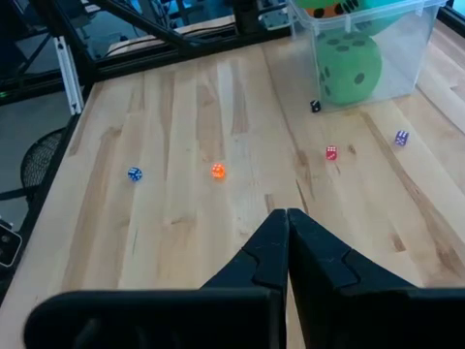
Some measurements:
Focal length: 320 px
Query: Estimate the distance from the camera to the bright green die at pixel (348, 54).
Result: 41.8 centimeters
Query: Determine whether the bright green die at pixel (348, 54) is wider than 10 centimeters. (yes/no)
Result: no
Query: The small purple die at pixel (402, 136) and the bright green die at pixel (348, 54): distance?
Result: 12.9 centimeters
